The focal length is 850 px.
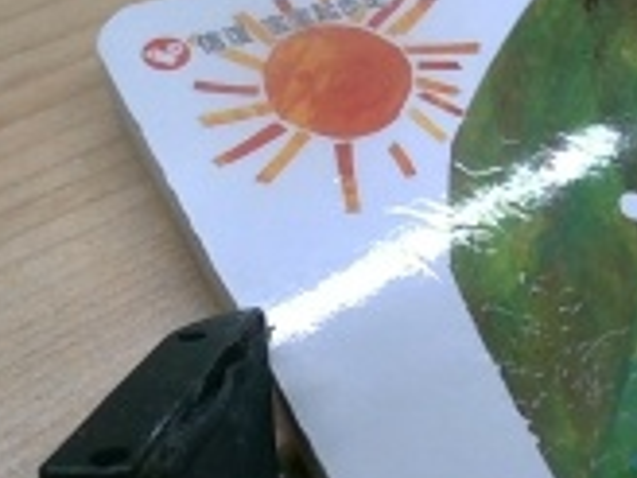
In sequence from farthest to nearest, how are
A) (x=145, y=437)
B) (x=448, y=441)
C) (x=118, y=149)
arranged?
(x=118, y=149) > (x=448, y=441) > (x=145, y=437)

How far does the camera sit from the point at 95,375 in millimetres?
117

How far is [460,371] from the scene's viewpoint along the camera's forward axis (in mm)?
96

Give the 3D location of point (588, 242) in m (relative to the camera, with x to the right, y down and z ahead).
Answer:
(0.035, 0.000, 0.105)

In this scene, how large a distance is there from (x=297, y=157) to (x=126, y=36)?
34mm

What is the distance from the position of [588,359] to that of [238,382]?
0.041m

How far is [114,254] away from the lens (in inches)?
5.05

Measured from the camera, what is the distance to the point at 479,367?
9.6 centimetres

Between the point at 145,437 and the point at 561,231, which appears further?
the point at 561,231

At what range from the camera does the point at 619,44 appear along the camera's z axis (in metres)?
0.133

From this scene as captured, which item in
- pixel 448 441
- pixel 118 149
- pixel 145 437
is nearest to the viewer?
pixel 145 437

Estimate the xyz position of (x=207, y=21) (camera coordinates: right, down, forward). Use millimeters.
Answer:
(-15, -32, 131)

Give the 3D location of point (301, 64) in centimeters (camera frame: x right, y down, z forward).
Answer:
(-0.2, -2.5, 12.7)

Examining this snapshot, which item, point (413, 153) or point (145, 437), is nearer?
point (145, 437)

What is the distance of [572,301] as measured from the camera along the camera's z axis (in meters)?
0.100

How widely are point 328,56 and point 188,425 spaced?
7.0 cm

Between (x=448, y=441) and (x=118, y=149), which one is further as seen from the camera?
(x=118, y=149)

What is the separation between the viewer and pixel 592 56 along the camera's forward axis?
0.130 metres

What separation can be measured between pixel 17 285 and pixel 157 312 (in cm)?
2.0

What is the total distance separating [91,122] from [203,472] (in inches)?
3.21

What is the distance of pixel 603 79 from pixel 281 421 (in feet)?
0.236

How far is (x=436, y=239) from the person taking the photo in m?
0.105

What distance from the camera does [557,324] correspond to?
0.322 feet
